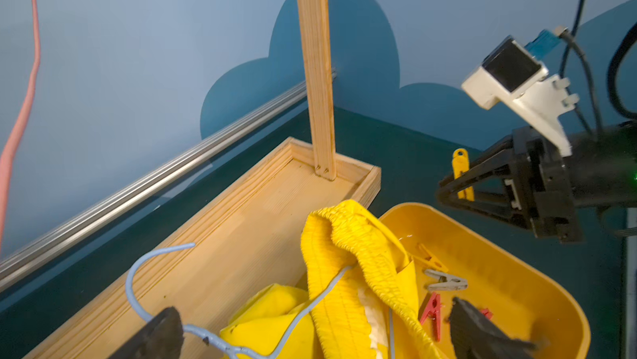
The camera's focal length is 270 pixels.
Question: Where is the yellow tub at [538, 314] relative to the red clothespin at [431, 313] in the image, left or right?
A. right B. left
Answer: A.

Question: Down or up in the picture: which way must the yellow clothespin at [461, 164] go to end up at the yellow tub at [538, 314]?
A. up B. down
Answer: B.

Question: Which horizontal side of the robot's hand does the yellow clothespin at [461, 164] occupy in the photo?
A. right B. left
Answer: A.

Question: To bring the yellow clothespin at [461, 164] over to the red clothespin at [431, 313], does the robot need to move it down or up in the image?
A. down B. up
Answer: A.

